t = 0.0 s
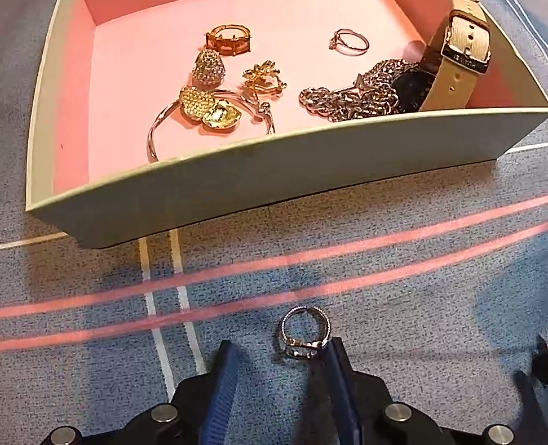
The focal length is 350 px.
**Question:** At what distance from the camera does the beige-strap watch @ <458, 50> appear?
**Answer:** Roughly 0.106 m.

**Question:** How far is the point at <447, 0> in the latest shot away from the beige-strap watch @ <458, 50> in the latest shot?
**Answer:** approx 0.073 m

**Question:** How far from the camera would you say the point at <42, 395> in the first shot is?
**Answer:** It's roughly 0.105 m from the lens.

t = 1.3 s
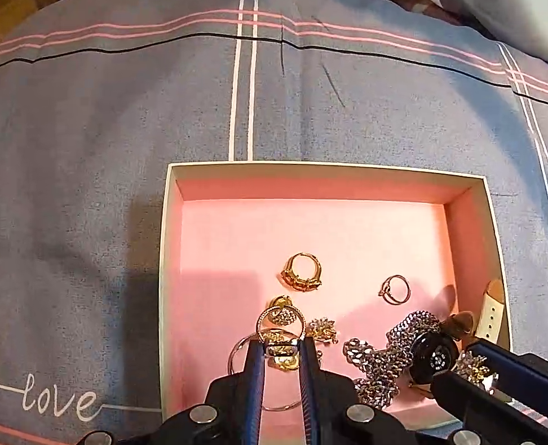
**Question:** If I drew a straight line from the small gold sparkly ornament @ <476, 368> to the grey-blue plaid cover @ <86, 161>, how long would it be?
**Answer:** ~0.265 m

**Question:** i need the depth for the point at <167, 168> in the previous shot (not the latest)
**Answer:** I'd estimate 0.090 m.

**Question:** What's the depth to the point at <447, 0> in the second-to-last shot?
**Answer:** Roughly 0.144 m from the viewpoint.

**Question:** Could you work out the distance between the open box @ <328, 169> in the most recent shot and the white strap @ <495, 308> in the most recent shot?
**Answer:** About 0.126 m.

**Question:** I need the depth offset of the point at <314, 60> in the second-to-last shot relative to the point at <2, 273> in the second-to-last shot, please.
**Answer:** It's 0.043 m deeper.

